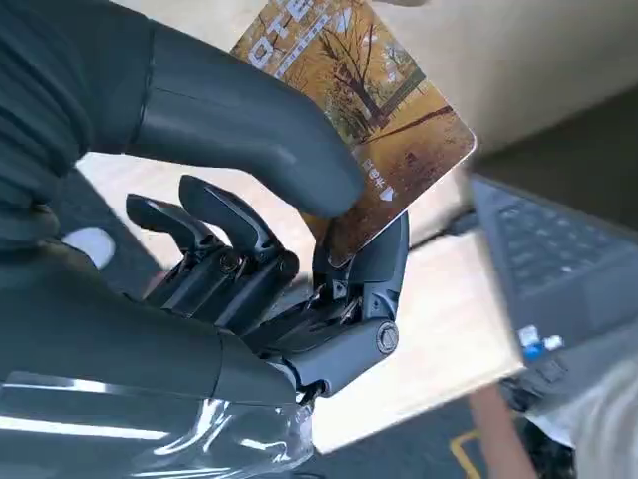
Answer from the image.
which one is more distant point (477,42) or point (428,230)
Point (428,230).

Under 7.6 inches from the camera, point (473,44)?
No.

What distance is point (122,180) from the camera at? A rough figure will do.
12 inches.

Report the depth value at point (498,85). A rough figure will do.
11 inches.

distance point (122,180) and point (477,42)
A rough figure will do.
10 inches.

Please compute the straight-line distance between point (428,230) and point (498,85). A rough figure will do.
5 inches.

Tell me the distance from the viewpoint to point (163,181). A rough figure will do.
12 inches.

